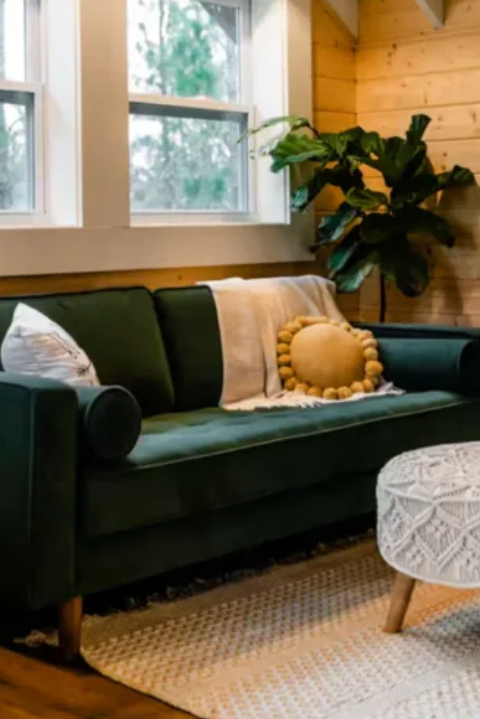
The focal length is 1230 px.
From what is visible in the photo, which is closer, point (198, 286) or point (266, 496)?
point (266, 496)

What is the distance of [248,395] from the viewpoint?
4.17 metres

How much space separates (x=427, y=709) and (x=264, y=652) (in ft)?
1.64

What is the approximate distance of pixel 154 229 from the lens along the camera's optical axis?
4370 millimetres

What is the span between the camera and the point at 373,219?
4645 millimetres

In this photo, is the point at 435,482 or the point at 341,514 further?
the point at 341,514

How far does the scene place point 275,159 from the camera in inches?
184

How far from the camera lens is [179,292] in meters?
4.17

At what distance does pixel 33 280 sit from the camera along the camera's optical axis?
4.06m

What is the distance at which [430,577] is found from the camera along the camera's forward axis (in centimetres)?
291

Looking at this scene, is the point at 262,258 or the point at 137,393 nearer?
the point at 137,393

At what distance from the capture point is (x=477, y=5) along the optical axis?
470 centimetres

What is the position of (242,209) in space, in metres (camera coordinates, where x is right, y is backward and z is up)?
(0.01, -4.90, 0.60)

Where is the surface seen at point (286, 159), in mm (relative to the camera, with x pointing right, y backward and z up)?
(178, -4625, 761)

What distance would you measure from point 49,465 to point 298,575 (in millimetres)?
1081

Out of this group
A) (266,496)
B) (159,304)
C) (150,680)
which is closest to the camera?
(150,680)

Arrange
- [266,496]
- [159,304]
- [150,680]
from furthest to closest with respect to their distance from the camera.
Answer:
1. [159,304]
2. [266,496]
3. [150,680]

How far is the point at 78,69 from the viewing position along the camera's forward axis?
4064 millimetres

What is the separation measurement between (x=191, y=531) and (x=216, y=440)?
24cm

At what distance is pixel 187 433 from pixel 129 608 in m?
0.48

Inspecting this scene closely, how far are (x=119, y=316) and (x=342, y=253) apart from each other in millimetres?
1154

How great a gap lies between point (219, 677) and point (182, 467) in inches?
20.5

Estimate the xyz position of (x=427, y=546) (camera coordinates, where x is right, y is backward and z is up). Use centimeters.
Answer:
(44, -291, -43)
